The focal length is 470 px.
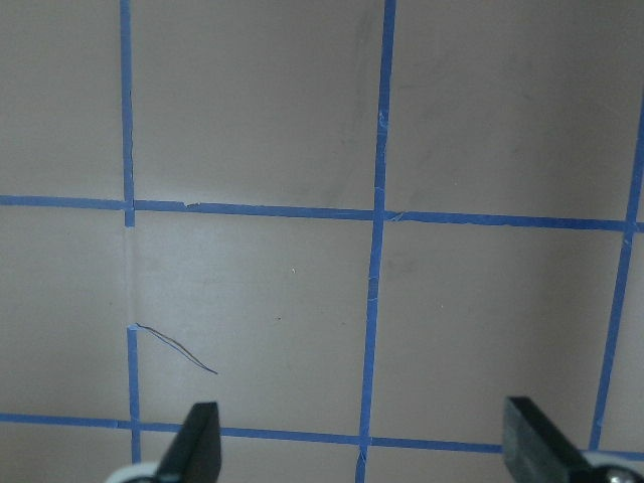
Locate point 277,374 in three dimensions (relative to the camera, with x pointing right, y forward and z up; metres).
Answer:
(-0.049, 0.487, -0.139)

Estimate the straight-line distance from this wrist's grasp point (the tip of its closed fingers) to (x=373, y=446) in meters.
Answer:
0.374

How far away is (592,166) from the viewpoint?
1.427 ft

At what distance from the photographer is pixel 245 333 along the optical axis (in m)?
0.481

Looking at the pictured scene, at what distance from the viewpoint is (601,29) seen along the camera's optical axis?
1.359 ft

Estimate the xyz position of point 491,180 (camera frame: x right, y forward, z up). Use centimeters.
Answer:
(15.8, 44.2, 5.8)

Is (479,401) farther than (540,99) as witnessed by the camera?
Yes

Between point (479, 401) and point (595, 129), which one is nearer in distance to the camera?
point (595, 129)

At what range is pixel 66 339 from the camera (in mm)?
491

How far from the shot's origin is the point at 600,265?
1.479ft

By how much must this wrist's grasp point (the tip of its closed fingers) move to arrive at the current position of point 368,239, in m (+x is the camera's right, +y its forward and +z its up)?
(0.032, 0.297, 0.059)

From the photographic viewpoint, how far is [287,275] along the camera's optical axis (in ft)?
1.533

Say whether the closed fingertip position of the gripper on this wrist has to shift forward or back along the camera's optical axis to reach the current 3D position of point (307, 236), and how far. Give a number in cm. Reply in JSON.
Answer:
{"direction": "forward", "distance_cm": 30.0}

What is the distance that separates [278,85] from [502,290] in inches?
11.51

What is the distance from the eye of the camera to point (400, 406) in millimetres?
486

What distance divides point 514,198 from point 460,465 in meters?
0.285

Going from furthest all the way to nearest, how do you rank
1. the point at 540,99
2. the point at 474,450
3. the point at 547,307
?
the point at 474,450 → the point at 547,307 → the point at 540,99

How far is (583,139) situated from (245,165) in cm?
31.6

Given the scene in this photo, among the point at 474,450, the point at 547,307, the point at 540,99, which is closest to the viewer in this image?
the point at 540,99

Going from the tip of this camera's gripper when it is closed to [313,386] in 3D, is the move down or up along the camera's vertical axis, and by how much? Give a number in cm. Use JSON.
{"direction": "down", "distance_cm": 9.4}

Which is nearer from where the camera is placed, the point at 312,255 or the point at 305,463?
the point at 312,255

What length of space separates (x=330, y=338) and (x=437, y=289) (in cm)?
11.8

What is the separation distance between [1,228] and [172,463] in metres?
0.470

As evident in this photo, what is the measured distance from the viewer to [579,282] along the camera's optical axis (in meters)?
0.455

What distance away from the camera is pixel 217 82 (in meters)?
0.438

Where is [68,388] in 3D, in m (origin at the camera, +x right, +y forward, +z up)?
(-0.274, 0.501, -0.158)

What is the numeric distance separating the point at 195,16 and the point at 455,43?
0.238m
